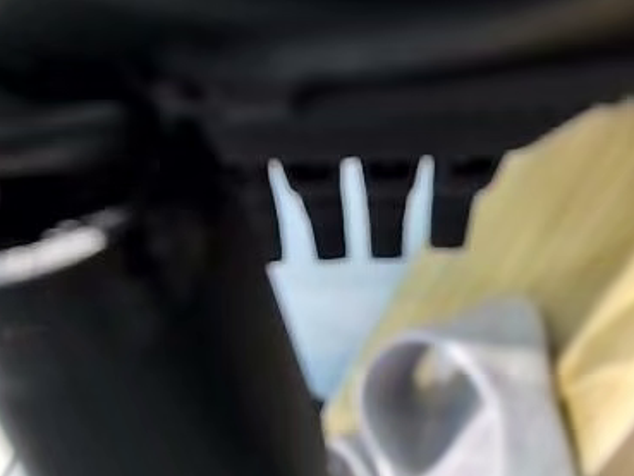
### What is the Euclidean distance between the surface at 258,284 and the surface at 140,427 in inches? Leave out the unit.
0.9

### The surface at 268,346 is how far from the camera in inches? Leave out the unit.
2.8

### Does the gap between the lens and the surface at 224,231 exceed 1 inch?
Yes.

